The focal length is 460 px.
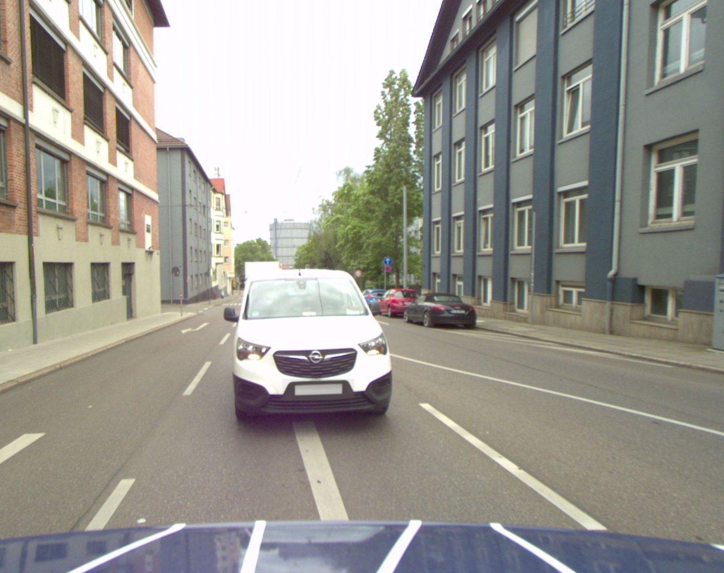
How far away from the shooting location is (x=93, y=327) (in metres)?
15.4

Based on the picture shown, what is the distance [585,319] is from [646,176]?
454 cm

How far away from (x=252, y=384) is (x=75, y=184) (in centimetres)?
1388

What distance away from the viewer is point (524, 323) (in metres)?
19.9

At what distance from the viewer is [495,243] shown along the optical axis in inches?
870

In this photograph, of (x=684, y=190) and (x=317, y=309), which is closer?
(x=317, y=309)

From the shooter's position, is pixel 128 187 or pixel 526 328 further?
pixel 128 187

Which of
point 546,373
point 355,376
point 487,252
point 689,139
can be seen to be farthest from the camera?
point 487,252

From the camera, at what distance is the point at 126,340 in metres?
13.6

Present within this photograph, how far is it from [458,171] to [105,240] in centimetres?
1863

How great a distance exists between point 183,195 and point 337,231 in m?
18.5

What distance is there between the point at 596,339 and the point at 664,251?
3.00m

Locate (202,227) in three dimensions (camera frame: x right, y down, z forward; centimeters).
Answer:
(-1782, -645, 4765)

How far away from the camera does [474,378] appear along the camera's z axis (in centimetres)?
881

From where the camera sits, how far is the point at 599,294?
52.6 feet

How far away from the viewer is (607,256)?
15.8m

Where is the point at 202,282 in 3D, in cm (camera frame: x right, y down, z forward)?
(-1801, -49, 4816)

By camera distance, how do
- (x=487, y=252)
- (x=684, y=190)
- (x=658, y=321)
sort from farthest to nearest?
(x=487, y=252), (x=684, y=190), (x=658, y=321)

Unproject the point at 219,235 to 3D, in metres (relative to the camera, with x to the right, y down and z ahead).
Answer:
(-20.80, -7.26, 62.66)

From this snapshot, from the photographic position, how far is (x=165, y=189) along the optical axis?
3699cm

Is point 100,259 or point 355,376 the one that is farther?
point 100,259

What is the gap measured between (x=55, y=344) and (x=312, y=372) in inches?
453

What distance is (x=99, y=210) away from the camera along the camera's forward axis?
16941 millimetres
